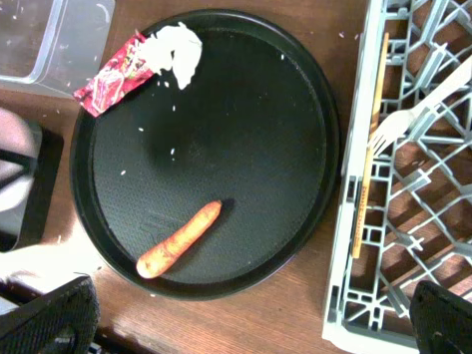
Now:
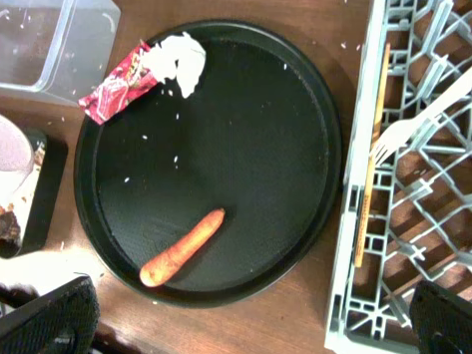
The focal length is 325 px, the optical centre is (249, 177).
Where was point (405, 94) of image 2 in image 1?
[404, 84]
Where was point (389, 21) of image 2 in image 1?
[388, 10]
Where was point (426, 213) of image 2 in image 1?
[424, 204]
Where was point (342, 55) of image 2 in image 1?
[340, 45]
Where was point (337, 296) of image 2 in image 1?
[335, 287]
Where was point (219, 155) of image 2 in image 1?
[216, 146]
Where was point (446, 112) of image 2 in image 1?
[445, 102]
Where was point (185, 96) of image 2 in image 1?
[181, 87]
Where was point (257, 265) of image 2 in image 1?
[255, 257]
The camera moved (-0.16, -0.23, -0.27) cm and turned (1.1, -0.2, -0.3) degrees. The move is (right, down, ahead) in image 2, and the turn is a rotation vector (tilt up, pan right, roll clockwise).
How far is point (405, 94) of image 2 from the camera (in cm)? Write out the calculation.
Match in image 1: (404, 84)
Lens distortion: small
With the camera's turn undone = (404, 84) rotated by (-1.1, 0.2, 0.3) degrees = (405, 91)
Parallax in y = 91 - 94 = -3 px, too small to triangulate
Depth ≈ 34.2 cm
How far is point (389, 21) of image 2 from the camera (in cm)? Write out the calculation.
Match in image 1: (388, 10)
Lens distortion: small
With the camera's turn undone = (388, 10) rotated by (-1.1, 0.2, 0.3) degrees = (389, 18)
Parallax in y = 18 - 21 = -3 px, too small to triangulate
Depth ≈ 36.5 cm
